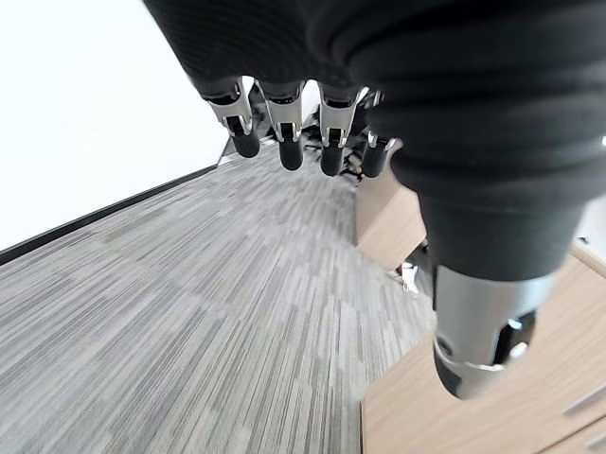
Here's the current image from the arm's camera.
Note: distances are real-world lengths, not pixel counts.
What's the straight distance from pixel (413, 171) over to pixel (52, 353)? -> 0.920 m
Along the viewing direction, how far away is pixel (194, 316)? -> 0.983 m
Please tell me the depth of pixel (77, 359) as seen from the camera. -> 0.706 m
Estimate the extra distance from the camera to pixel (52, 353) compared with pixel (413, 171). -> 0.617 m
